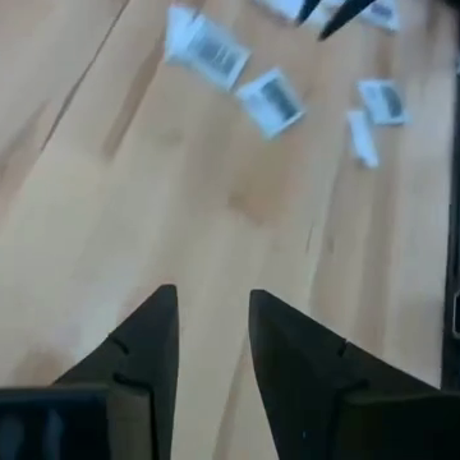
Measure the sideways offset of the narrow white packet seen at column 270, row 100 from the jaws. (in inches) Right: 2.6 in.
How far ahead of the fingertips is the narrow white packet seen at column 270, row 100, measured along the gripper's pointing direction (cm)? 27.9 cm.
